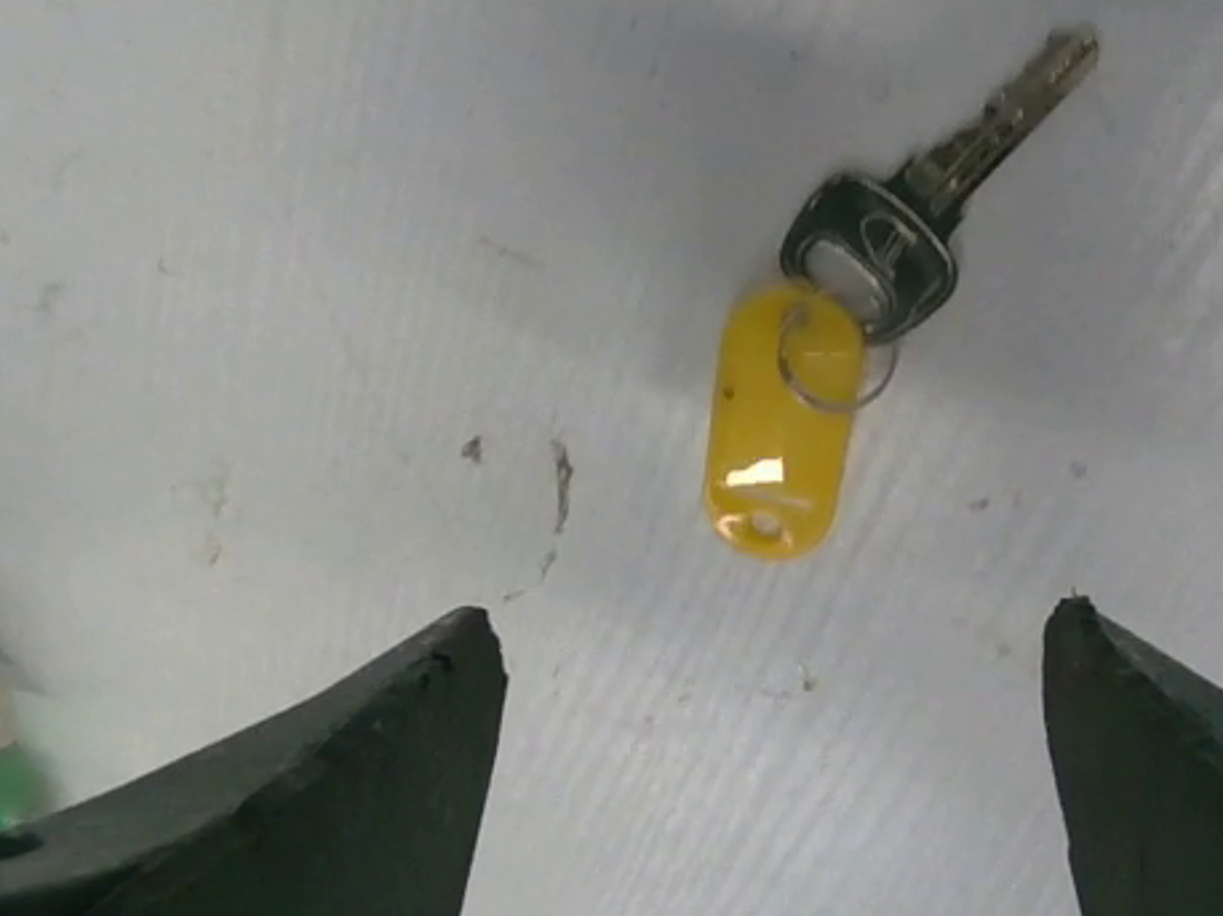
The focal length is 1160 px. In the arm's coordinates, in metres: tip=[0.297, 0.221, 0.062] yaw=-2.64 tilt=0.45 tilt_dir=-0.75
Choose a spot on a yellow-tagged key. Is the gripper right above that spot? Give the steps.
Yellow-tagged key: at (773, 439)
Going straight down, the gripper lands at: (807, 495)
Error right in the picture ≈ -0.005 m
Error up in the picture ≈ 0.010 m
Picture right, in the arm's axes = (cos(yaw), sin(yaw)) = (cos(-2.64), sin(-2.64)) = (-0.877, -0.481)
Picture up, in the arm's axes = (-sin(yaw), cos(yaw)) = (0.481, -0.877)
Move = error right × picture right + error up × picture up = -0.005 × (-0.877, -0.481) + 0.010 × (0.481, -0.877) = (0.009, -0.006) m
Goal = tip + move = (0.297, 0.221) + (0.009, -0.006) = (0.306, 0.215) m
Distance to move = √(0.009² + (-0.006)²) = 0.011 m
Lined up (within 0.02 m)? 0.011 < 0.02, so yes
